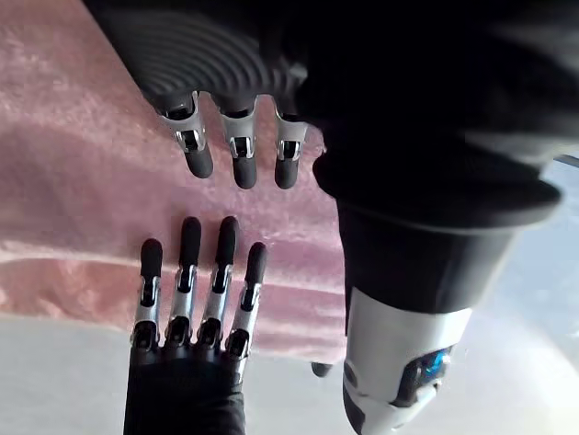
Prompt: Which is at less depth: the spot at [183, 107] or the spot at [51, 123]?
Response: The spot at [183, 107].

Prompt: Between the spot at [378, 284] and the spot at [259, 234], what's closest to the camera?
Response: The spot at [378, 284].

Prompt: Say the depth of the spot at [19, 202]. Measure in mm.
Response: 185 mm.

